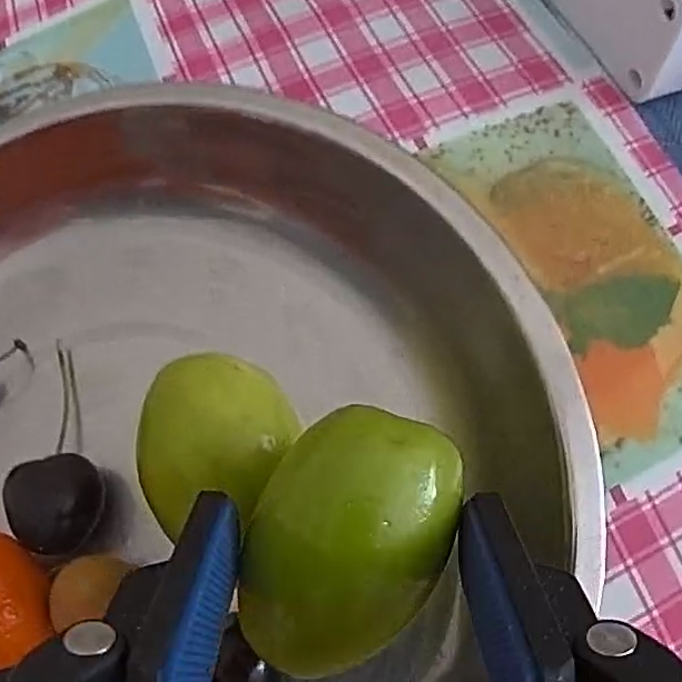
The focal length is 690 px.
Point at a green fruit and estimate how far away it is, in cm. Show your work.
Position in the image: (356, 516)
Edges: (259, 501), (433, 586)
Size in the image = √((433 − 259)² + (586 − 501)²) = 194 px
Physical size ≈ 3.3 cm
Distance = focal length × physical size ÷ size in the image = 690 × 3.3 ÷ 194 = 11.7 cm
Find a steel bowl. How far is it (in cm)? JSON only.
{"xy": [134, 230], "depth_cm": 19.7}
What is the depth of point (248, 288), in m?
0.189
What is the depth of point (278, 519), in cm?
11.2
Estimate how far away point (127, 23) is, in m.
0.235
